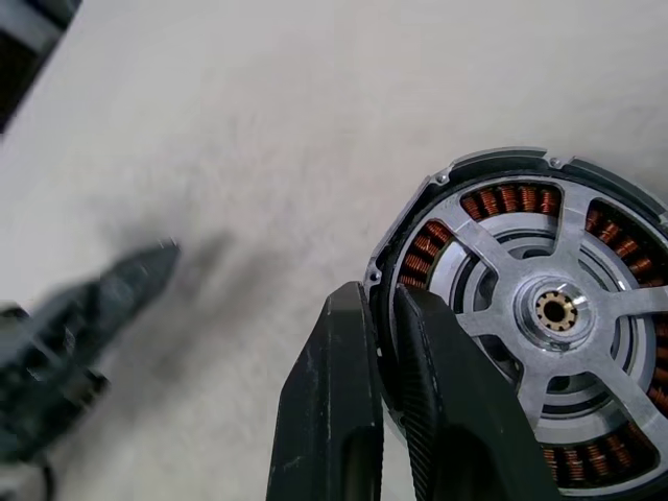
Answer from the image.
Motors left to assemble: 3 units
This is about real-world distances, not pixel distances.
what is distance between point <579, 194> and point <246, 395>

15.6 cm

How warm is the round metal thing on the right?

Can't tell from a photo.

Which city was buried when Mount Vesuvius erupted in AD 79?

Pompeii was buried by the eruption, along with nearby towns such as Herculaneum.

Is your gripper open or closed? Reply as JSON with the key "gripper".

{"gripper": "closed"}

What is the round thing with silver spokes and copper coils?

It's an electric motor.

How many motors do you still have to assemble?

There are 3 units left to assemble.

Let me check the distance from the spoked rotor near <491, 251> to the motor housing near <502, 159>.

2.6 cm

